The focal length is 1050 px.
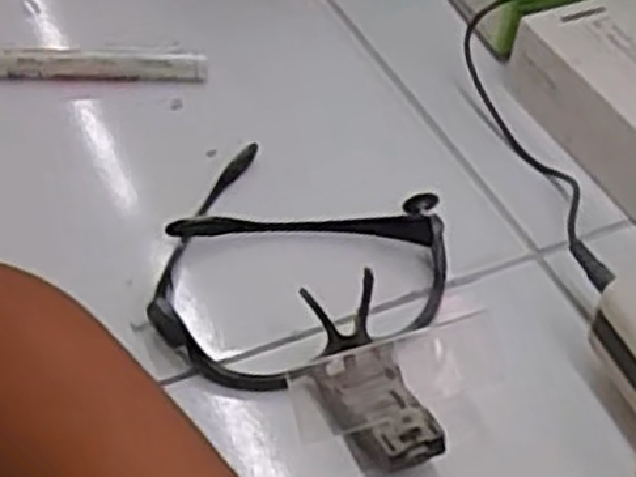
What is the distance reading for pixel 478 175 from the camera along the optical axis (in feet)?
1.77

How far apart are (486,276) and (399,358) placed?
0.07 meters

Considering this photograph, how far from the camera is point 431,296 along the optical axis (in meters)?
0.47

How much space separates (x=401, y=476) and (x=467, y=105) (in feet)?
0.74

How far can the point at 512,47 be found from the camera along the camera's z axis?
57.7 centimetres

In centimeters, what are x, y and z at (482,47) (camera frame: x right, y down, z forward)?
(9.1, -10.6, 57.7)

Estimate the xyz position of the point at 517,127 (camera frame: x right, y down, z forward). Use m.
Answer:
(0.106, -0.060, 0.560)

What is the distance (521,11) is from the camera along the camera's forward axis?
560 millimetres

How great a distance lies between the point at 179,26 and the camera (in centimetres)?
67.6

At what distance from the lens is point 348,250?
0.49 meters

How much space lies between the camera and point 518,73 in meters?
0.56

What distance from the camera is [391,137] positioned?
56.6cm

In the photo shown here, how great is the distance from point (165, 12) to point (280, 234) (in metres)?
0.25

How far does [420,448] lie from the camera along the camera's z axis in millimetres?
395

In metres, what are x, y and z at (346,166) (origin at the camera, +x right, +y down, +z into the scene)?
(0.015, -0.040, 0.575)
